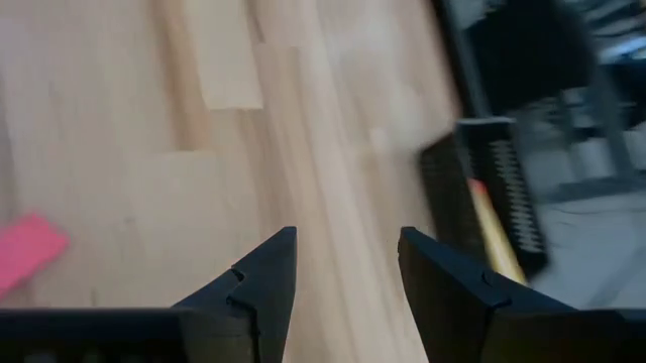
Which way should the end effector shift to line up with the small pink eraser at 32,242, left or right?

Left

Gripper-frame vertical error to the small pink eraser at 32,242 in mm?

17 mm down

